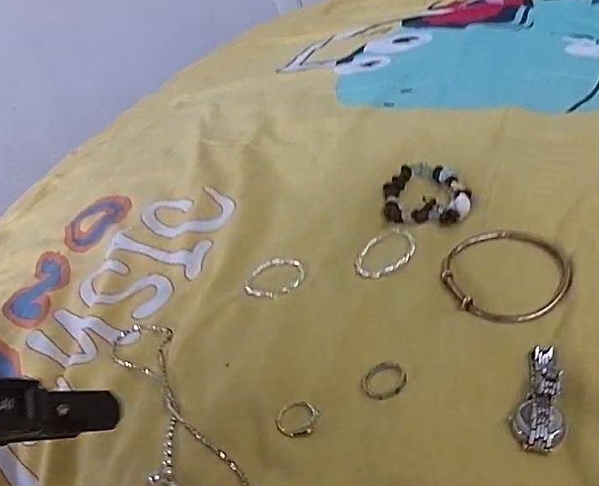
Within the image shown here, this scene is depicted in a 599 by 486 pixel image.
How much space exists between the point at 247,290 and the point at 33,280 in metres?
0.277

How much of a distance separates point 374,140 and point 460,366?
9.74 inches

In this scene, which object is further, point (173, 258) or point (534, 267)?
point (173, 258)

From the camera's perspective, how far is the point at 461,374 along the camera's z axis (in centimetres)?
22.7

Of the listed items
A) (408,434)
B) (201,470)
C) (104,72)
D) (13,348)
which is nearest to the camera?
(408,434)

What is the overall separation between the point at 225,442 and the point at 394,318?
0.352ft

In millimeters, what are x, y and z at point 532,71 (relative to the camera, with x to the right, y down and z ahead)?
(213, -180, 469)

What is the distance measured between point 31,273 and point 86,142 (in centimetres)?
50.1

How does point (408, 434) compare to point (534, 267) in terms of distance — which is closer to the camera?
point (408, 434)

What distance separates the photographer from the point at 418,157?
387mm

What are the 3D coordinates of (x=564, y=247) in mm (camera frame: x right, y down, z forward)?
(143, -2, 267)

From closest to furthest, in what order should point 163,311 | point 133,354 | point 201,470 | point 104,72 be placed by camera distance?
point 201,470 → point 133,354 → point 163,311 → point 104,72

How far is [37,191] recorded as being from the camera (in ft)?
2.573

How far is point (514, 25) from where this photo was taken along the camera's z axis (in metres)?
0.605

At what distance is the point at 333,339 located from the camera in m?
0.273

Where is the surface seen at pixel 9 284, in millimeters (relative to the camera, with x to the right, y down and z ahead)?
(-320, 23, 520)

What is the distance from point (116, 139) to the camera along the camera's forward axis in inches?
30.98

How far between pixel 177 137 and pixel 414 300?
17.24 inches

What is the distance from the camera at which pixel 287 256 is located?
1.148 feet

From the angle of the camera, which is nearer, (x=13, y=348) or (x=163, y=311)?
(x=163, y=311)

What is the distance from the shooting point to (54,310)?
1.330 ft

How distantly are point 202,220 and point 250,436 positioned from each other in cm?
22.6

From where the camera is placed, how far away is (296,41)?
0.871 m
